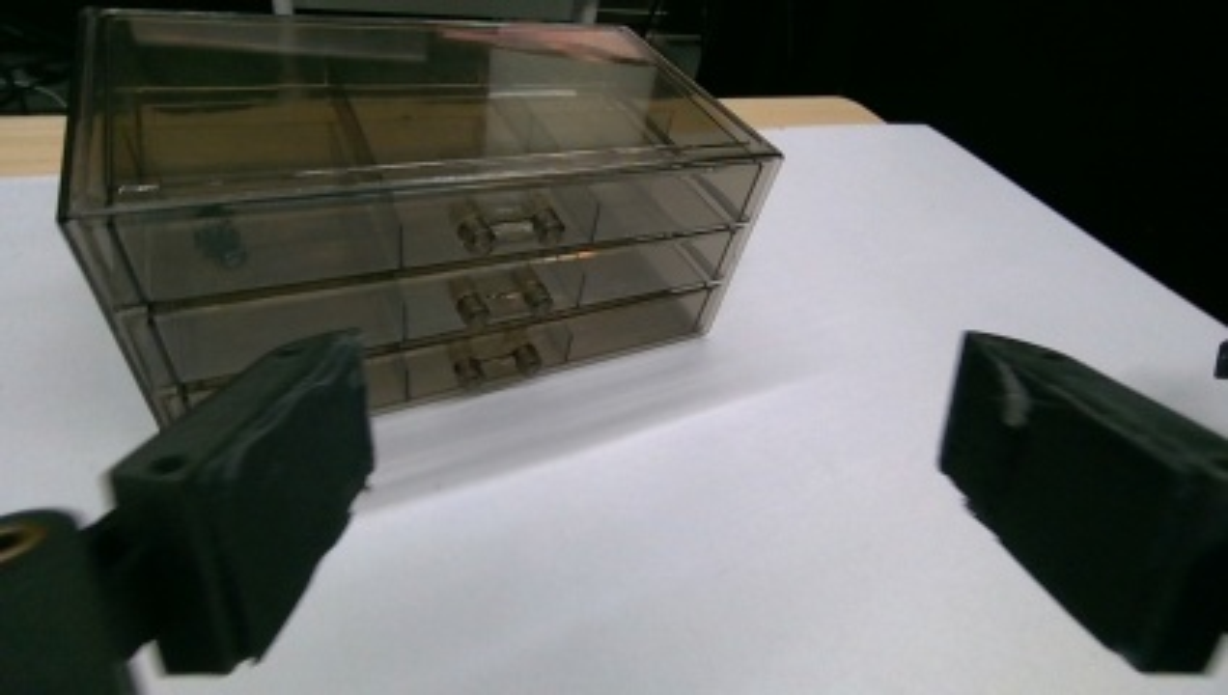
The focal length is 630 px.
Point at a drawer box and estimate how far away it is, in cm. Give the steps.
Location: (421, 218)
Opposite edges: (59, 217), (757, 217)
Apparent span = 757 − 59 = 698 px
Physical span ≈ 23.1 cm
Depth = focal length × physical span ÷ apparent span = 630 × 23.1 ÷ 698 = 20.8 cm
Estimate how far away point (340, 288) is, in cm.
20.1
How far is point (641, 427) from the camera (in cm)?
26.7
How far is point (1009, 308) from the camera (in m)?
0.407
